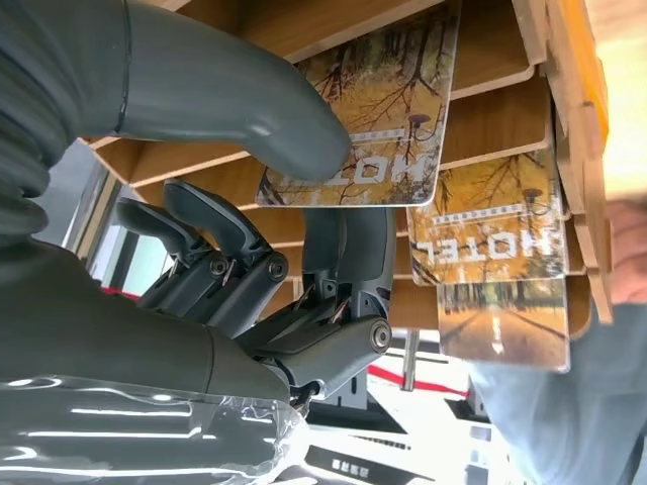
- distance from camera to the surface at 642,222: 385 mm
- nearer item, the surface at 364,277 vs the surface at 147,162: The surface at 364,277
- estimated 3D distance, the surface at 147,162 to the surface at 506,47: 184 mm
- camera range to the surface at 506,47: 120 mm
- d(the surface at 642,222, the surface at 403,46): 359 mm
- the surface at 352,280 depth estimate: 147 mm
